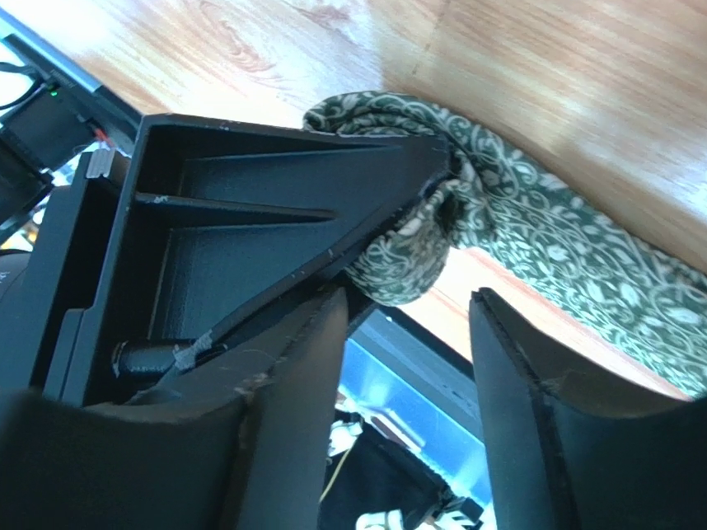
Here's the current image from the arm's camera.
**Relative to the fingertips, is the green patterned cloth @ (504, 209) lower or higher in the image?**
higher

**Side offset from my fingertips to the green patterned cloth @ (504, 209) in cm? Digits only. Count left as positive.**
-3.0

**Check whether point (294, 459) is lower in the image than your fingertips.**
yes

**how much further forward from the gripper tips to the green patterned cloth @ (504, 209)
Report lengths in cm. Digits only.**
2.3

